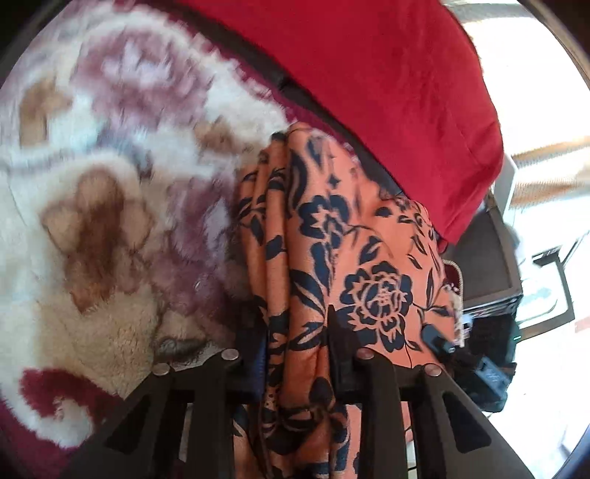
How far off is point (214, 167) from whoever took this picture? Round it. 15 centimetres
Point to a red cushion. (387, 92)
